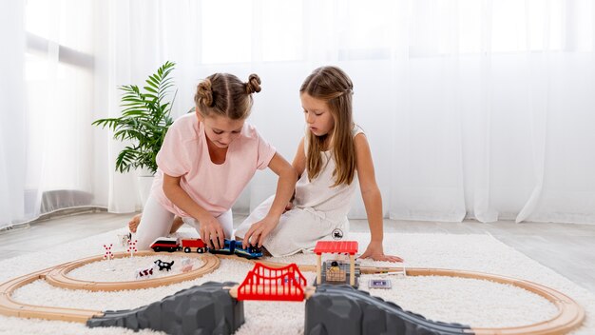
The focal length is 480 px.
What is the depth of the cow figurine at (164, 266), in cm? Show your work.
Edges: (153, 262), (174, 264)
Physical size ≈ 6.3 cm
Apparent size = √((174 − 153)² + (264 − 262)²) = 21 px
Depth = focal length × physical size / apparent size = 480 × 6.3 / 21 = 144.0 cm
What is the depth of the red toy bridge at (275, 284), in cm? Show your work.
Edges: (240, 283), (307, 285)
Physical size ≈ 12.7 cm
Apparent size = √((307 − 240)² + (285 − 283)²) = 67 px
Depth = focal length × physical size / apparent size = 480 × 12.7 / 67 = 91.0 cm
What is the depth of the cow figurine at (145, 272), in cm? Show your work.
Edges: (135, 276), (155, 268)
Physical size ≈ 6.2 cm
Apparent size = √((155 − 135)² + (276 − 268)²) = 22 px
Depth = focal length × physical size / apparent size = 480 × 6.2 / 22 = 135.3 cm
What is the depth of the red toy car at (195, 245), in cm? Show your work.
Edges: (180, 246), (207, 246)
Physical size ≈ 9.5 cm
Apparent size = 207 − 180 = 27 px
Depth = focal length × physical size / apparent size = 480 × 9.5 / 27 = 168.9 cm
